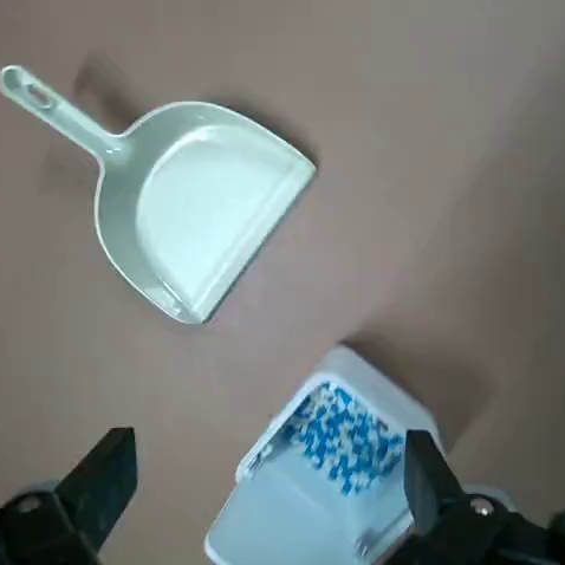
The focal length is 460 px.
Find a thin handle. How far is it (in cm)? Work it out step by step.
Position in the image: (20, 86)
Edge pixels: (52, 126), (69, 102)
Span in the image = √((69 − 52)² + (126 − 102)²) = 29 px
True span ≈ 3.0 cm
Distance from the camera = focal length × true span / span in the image = 460 × 3.0 / 29 = 47.6 cm
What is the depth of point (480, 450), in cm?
50.3
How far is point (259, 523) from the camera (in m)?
0.38
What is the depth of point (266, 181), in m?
0.51
